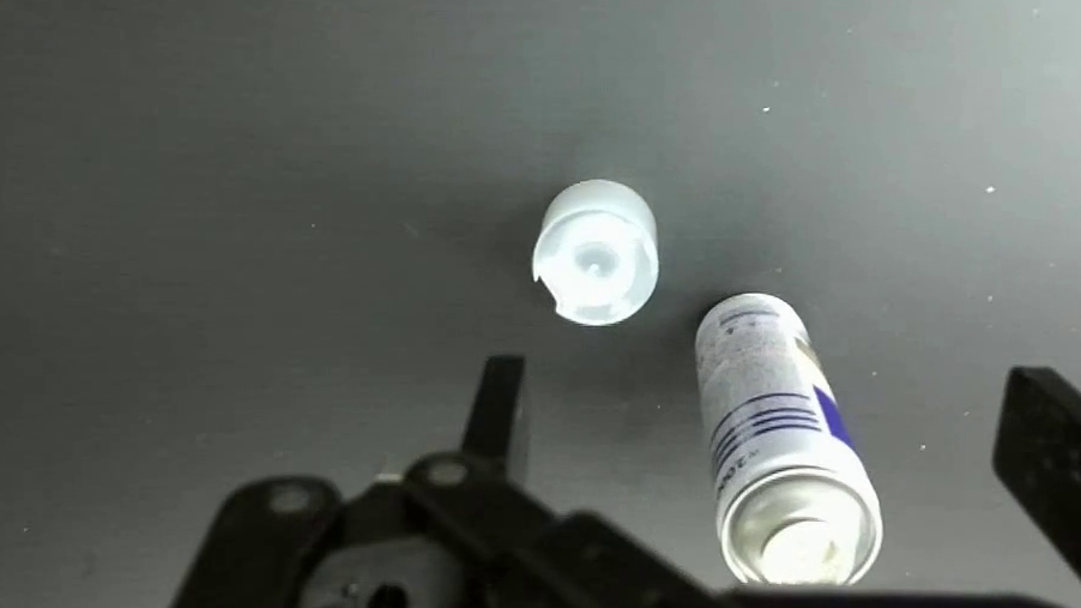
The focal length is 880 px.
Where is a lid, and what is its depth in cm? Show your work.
Location: (596, 245)
Endpoints: (595, 180), (595, 324)
Size in pixels = 324 - 180 = 144 px
True size ~ 7.3 cm
Depth = focal length * true size / size in pixels = 880 * 7.3 / 144 = 44.6 cm
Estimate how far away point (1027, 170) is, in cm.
44.4
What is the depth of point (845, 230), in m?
0.46
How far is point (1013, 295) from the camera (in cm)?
47.0
